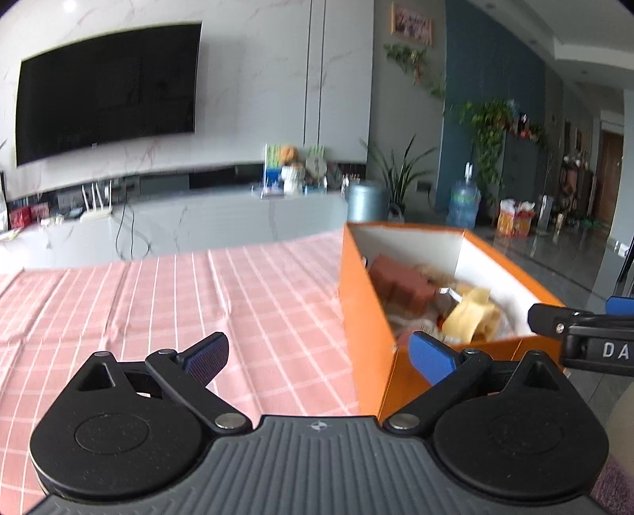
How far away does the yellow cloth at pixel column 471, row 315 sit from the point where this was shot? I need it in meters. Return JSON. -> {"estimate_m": 0.26}
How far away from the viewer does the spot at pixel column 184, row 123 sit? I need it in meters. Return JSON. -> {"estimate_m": 1.37}
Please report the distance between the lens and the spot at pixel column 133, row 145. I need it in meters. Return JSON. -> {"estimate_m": 1.37}
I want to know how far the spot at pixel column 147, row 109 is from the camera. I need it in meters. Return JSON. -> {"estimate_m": 1.25}
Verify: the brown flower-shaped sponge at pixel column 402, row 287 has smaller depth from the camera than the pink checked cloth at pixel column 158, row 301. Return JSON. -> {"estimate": true}
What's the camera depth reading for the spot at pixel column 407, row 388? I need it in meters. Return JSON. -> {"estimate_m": 0.19}
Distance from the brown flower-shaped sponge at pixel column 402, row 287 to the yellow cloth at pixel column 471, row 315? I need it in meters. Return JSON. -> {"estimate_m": 0.08}
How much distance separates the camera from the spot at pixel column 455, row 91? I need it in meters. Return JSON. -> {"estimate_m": 2.08}
